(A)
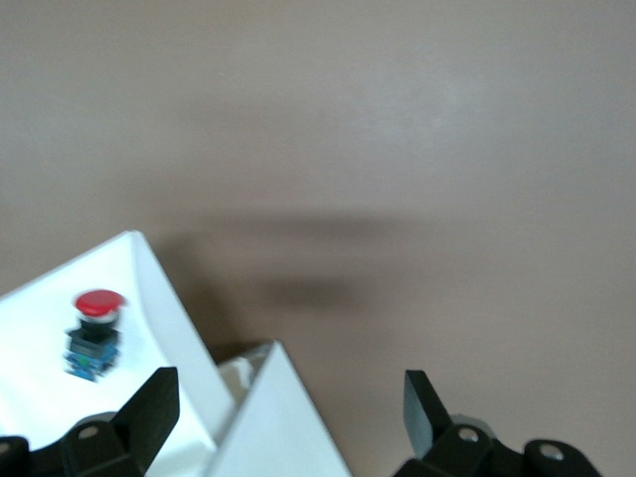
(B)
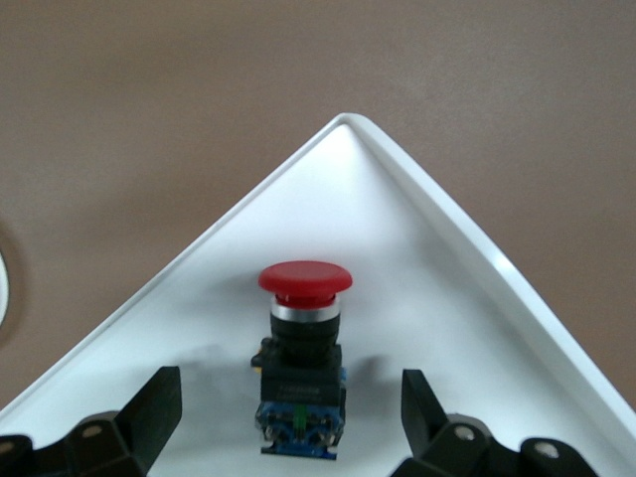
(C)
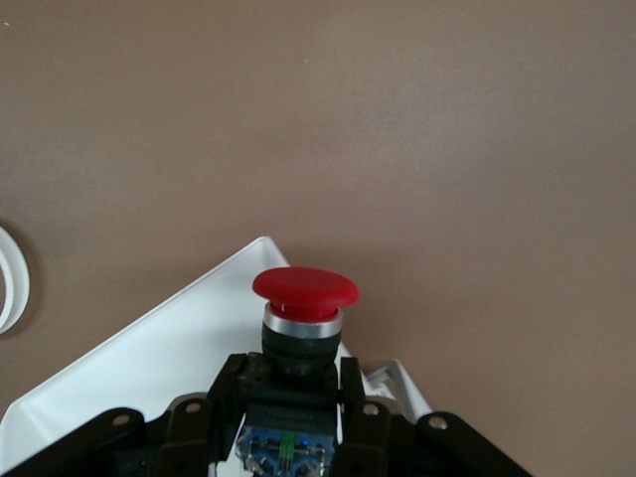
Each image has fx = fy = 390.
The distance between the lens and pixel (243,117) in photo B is 12.4 in.
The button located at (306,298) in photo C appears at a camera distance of 5.2 in.
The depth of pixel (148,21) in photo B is 12.3 in.
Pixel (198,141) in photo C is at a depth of 16.6 in.
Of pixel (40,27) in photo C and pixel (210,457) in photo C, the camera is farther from pixel (40,27) in photo C.
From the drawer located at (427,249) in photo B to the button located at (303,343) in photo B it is 2.8 in.
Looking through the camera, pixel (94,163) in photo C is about 17.1 in away.
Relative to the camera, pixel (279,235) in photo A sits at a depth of 19.0 in.
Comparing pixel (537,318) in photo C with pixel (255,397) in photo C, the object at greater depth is pixel (537,318) in photo C.
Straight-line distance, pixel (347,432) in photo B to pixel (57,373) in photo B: 5.8 in.
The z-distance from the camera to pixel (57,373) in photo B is 7.4 in.
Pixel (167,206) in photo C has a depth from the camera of 17.1 in.
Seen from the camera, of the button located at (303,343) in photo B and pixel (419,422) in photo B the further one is the button located at (303,343) in photo B.
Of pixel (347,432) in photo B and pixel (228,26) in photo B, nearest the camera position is pixel (347,432) in photo B.
